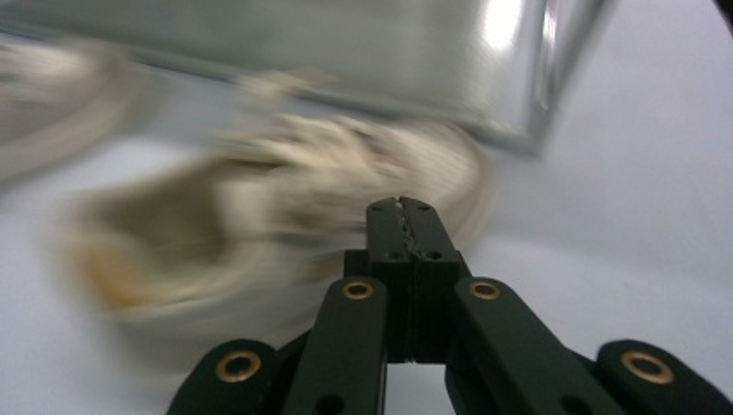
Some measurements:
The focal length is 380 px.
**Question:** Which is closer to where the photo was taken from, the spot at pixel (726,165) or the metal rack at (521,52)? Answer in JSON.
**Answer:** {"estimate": "spot at pixel (726,165)"}

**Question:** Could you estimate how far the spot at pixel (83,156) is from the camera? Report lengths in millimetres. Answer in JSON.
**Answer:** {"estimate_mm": 209}

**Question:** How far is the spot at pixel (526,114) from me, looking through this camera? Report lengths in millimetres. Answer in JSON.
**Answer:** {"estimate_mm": 229}

